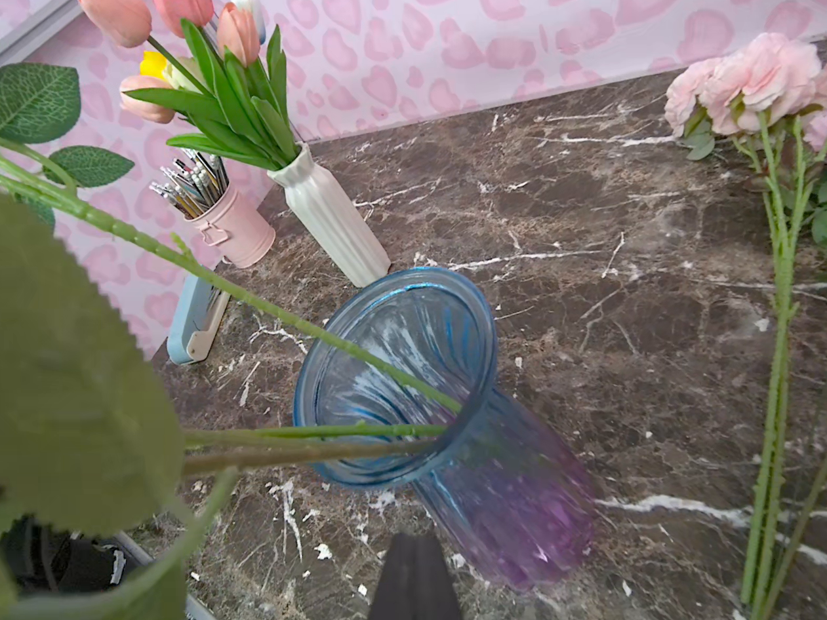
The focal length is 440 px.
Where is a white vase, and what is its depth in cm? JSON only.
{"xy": [317, 200], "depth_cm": 48.7}
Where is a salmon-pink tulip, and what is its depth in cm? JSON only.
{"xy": [111, 4], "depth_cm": 30.3}
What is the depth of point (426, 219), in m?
0.608
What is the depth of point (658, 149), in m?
0.486
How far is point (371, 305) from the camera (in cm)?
22.4
